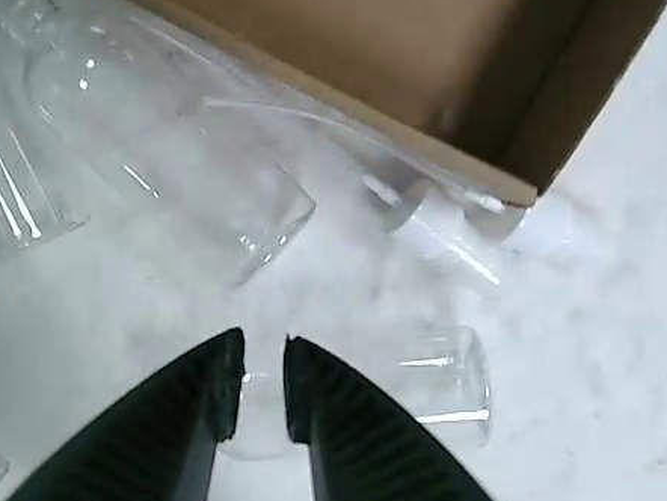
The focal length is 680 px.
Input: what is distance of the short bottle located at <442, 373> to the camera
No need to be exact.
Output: 25 centimetres or so.
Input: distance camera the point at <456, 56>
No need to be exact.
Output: 23 centimetres or so.
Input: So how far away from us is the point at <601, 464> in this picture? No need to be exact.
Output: 26 centimetres.
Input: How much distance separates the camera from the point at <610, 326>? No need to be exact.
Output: About 25 centimetres.
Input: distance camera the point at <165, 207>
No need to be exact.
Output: The point at <165, 207> sits about 24 centimetres away.
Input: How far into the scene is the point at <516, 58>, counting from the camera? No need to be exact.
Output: Close to 24 centimetres.
